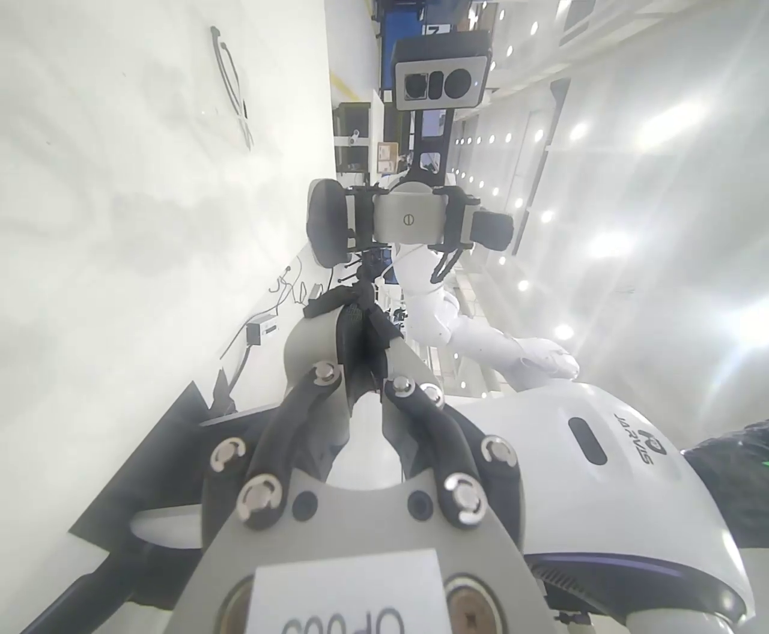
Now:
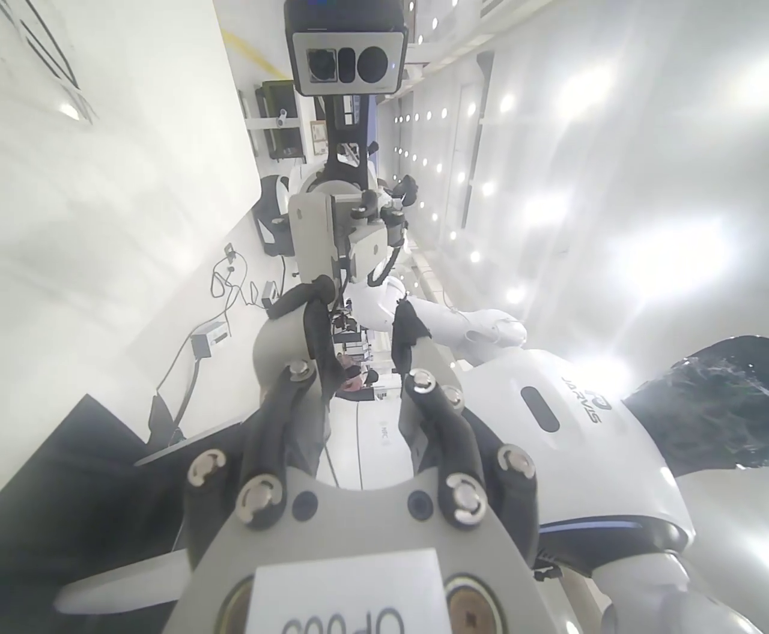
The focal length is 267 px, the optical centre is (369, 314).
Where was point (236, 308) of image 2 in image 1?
[286, 304]
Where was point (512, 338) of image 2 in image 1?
[565, 371]
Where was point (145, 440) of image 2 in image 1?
[209, 406]
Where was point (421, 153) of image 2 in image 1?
[478, 176]
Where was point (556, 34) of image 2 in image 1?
[642, 66]
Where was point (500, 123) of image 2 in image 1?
[567, 152]
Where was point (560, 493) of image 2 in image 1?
[599, 526]
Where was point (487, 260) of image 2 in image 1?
[537, 290]
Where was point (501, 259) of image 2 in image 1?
[553, 291]
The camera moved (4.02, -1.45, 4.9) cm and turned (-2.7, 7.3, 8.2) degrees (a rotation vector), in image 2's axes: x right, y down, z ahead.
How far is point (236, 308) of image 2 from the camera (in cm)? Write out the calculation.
In image 1: (286, 304)
Lens distortion: small
With the camera's turn undone = (286, 304) rotated by (2.7, -7.3, -8.2) degrees = (245, 306)
Shift in x = 245 - 236 = 9 px, too small to triangulate
Estimated depth: about 190.4 cm
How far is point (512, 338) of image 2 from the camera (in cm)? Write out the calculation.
In image 1: (565, 371)
Lens distortion: small
With the camera's turn undone = (565, 371) rotated by (2.7, -7.3, -8.2) degrees = (521, 330)
Shift in x = 521 - 512 = 9 px, too small to triangulate
Estimated depth: about 55.6 cm
